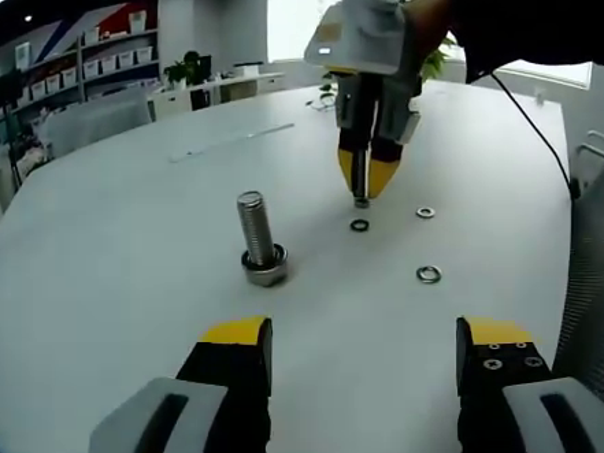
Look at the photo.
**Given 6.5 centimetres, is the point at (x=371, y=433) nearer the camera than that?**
No.

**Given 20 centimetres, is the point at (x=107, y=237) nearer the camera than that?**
No.

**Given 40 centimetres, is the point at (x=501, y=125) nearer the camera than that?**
No.

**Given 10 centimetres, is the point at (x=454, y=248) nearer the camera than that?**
No.

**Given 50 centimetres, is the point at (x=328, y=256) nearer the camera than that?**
Yes.

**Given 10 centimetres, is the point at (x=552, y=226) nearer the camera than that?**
No.

